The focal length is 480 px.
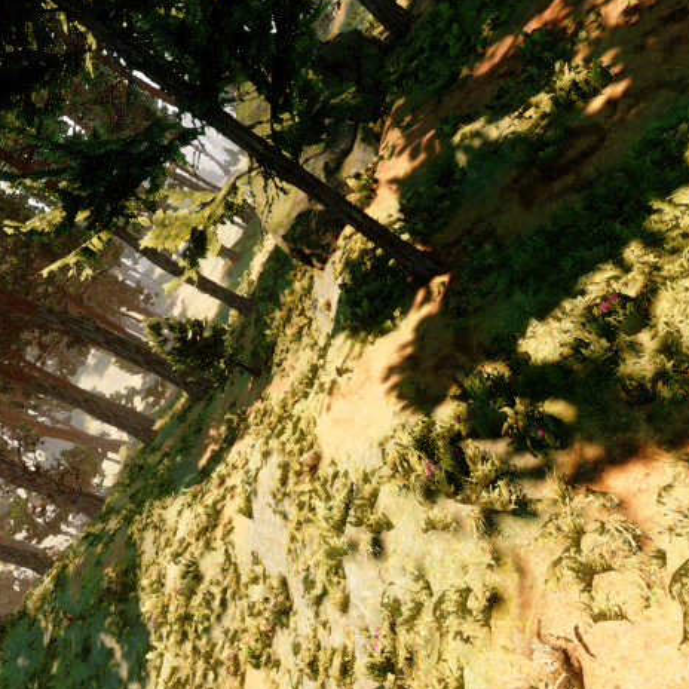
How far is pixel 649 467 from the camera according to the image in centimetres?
332

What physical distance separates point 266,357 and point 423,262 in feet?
28.5

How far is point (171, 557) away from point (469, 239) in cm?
988

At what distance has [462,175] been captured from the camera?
276 inches

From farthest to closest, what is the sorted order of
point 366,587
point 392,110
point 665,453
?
point 392,110
point 366,587
point 665,453

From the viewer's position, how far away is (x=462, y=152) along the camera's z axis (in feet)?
23.4

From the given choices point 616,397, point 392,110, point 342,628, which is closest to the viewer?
point 616,397

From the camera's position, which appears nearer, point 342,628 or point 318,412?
point 342,628

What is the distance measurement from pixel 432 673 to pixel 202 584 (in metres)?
8.17

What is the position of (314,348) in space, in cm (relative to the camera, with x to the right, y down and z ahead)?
(-70, 3, 1133)

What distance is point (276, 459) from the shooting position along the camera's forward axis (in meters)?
8.02

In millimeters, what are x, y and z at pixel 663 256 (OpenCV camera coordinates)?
(2769, -779, 4000)

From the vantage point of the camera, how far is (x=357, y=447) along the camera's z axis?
5958 millimetres

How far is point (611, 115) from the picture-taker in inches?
210

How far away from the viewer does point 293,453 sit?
7.85 metres

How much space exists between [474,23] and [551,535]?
362 inches

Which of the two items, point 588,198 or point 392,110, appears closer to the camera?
point 588,198

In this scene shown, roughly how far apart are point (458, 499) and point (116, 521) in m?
16.7

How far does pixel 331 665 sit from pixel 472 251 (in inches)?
206

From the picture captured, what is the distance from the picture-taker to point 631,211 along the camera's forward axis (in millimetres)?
4489

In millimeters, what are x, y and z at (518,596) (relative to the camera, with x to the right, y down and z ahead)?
(1194, 1688, 3415)

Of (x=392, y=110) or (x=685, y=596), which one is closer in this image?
(x=685, y=596)

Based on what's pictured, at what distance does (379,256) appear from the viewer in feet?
26.1
